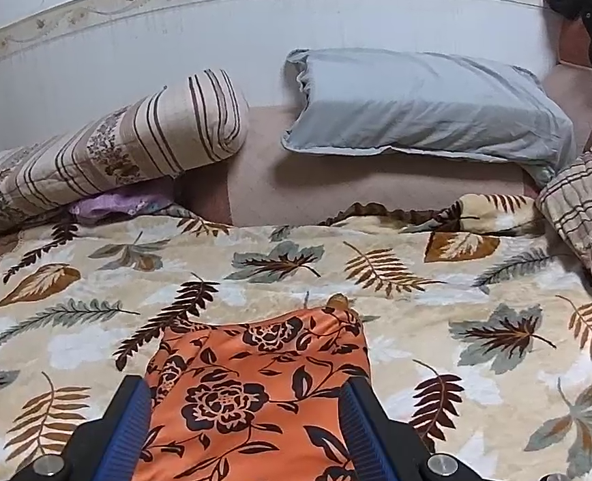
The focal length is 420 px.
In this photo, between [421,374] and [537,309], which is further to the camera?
[537,309]

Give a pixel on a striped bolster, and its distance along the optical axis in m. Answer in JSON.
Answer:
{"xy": [96, 151], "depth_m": 0.683}

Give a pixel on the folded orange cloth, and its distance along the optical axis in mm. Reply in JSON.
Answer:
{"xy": [260, 425], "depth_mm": 352}

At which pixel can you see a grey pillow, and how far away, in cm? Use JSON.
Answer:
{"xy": [425, 110], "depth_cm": 71.3}

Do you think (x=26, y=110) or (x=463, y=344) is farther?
(x=26, y=110)

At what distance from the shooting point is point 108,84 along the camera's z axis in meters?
1.034

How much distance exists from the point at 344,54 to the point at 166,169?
0.497 meters

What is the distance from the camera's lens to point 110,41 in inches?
38.47

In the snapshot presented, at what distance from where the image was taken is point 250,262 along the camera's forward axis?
2.363 feet

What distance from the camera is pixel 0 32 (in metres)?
0.937

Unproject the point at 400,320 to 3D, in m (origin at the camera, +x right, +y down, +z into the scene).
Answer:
(0.146, 0.108, 0.564)

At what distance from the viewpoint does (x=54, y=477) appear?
0.217ft

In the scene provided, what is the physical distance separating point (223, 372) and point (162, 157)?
0.452 meters

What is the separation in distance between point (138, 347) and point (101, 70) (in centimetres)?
86.0

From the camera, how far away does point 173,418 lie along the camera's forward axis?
353 mm

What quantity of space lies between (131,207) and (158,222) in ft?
0.210

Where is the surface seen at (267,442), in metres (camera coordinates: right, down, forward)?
(-0.021, 0.172, 0.330)

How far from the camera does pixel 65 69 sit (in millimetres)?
1008

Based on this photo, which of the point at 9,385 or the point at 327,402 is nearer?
the point at 327,402

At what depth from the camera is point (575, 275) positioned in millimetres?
612
